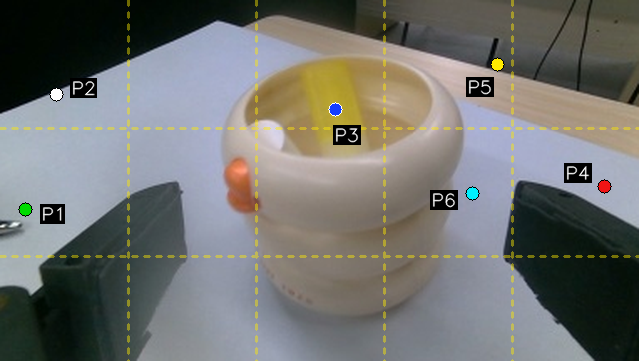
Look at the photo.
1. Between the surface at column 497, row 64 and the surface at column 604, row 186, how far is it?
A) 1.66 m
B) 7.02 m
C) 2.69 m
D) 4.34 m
A)
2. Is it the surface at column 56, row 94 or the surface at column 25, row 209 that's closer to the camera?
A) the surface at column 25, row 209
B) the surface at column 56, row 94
A)
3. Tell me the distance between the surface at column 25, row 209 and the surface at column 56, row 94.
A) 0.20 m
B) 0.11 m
A)
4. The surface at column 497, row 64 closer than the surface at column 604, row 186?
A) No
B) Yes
A)
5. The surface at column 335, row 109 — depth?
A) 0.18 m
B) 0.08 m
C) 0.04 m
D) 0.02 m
A)
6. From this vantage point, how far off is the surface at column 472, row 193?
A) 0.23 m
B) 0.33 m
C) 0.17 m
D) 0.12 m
A)
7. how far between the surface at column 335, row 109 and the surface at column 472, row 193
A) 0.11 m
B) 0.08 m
A)
